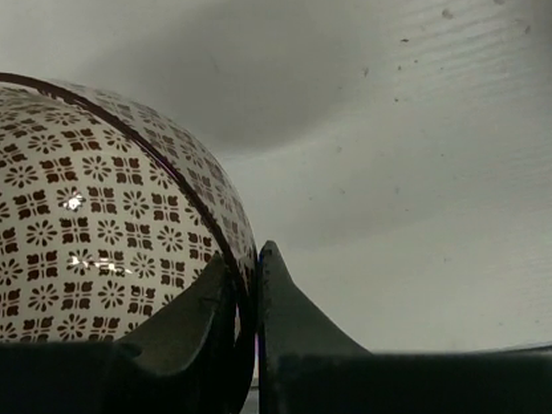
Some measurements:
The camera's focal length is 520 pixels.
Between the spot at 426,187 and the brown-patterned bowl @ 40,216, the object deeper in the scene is the spot at 426,187.
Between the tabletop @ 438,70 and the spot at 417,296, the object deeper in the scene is the spot at 417,296.
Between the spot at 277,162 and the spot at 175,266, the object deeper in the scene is the spot at 277,162.
